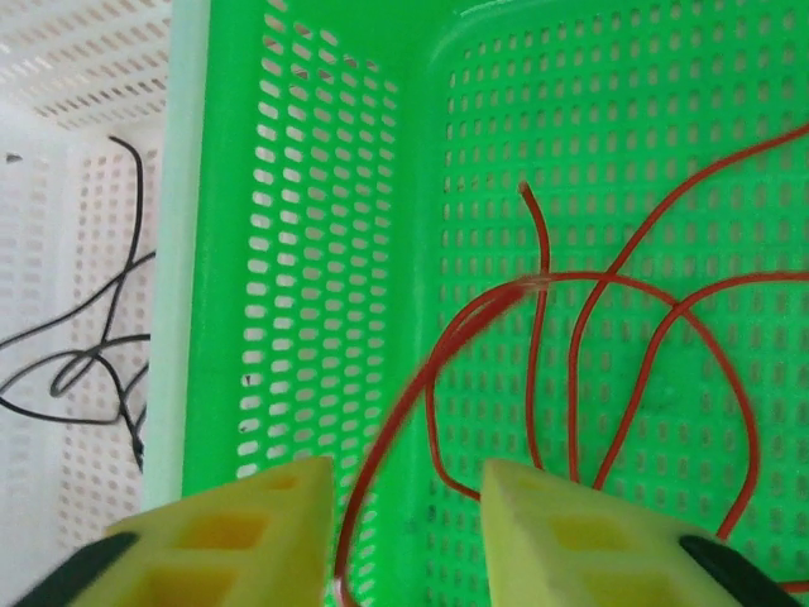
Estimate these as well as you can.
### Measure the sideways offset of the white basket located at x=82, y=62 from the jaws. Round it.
Best guess: 16 centimeters left.

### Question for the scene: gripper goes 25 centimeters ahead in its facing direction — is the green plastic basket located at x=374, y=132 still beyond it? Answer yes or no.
No.

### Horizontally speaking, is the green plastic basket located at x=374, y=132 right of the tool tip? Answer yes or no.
No.

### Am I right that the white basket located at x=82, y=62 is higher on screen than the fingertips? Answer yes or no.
Yes.

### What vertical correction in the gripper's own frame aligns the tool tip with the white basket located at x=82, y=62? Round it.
You'd move 7 centimeters up.

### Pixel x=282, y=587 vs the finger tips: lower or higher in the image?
Pixel x=282, y=587 is lower in the image.

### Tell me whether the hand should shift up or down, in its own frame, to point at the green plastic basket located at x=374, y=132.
Move the gripper up.

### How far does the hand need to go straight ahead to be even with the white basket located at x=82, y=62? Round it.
About 20 centimeters.

